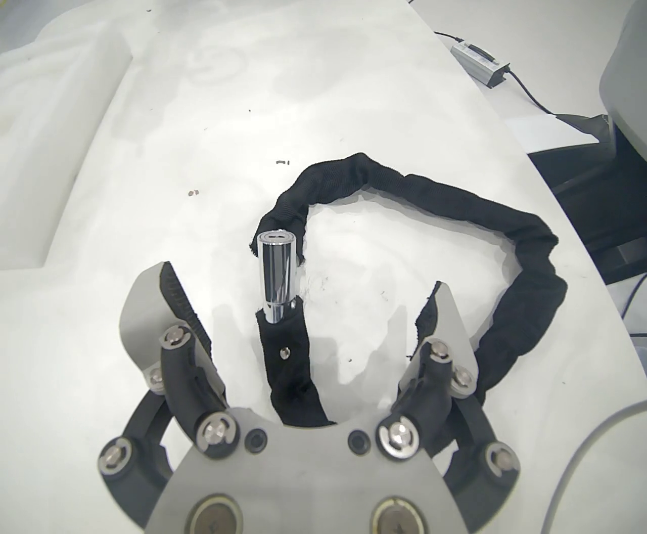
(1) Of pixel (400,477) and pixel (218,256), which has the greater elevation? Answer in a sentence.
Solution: It's pixel (400,477).
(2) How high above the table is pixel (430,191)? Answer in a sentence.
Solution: Its height is 1.7 cm.
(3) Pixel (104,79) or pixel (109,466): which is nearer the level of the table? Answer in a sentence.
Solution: Pixel (104,79) is lower.
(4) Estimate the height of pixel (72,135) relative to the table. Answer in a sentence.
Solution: Its height is 1.9 cm.
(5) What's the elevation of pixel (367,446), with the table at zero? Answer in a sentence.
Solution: Its height is 9.2 cm.
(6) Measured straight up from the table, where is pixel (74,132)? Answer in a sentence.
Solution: It's 1.8 cm up.
